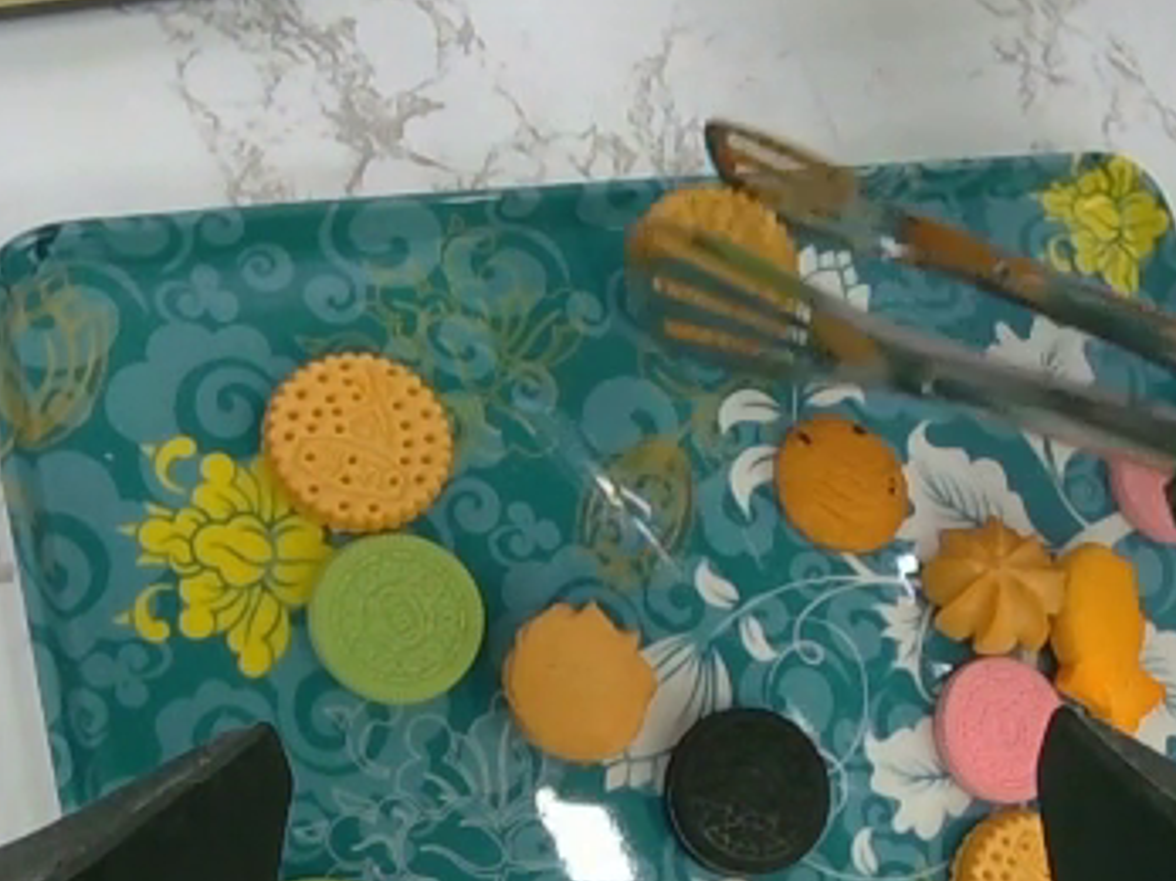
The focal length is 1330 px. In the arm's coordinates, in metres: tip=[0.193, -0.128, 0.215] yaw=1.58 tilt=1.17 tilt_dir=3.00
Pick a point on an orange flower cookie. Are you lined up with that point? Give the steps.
Orange flower cookie: pixel (577, 682)
Spot straight below the gripper: (400, 863)
Gap right in the image ≈ 0.041 m
Gap up in the image ≈ 0.046 m
Image right, in the arm's axes = (cos(yaw), sin(yaw)) = (cos(1.58), sin(1.58)) = (-0.009, 1.000)
Image up, in the arm's axes = (-sin(yaw), cos(yaw)) = (-1.000, -0.009)
Move = gap right × image right + gap up × image up = 0.041 × (-0.009, 1.000) + 0.046 × (-1.000, -0.009) = (-0.046, 0.041) m
Target = tip + move = (0.193, -0.128) + (-0.046, 0.041) = (0.147, -0.087) m
Distance to move = √((-0.046)² + 0.041²) = 0.062 m
Lined up (within 0.02 m)? 0.062 ≥ 0.02, so no
